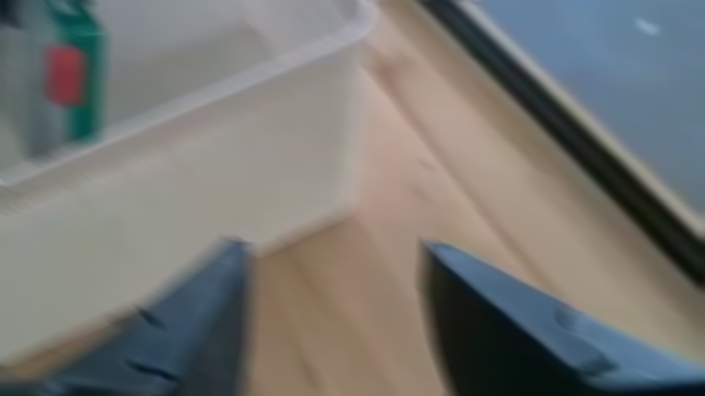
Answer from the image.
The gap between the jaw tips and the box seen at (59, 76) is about 29.6 cm.
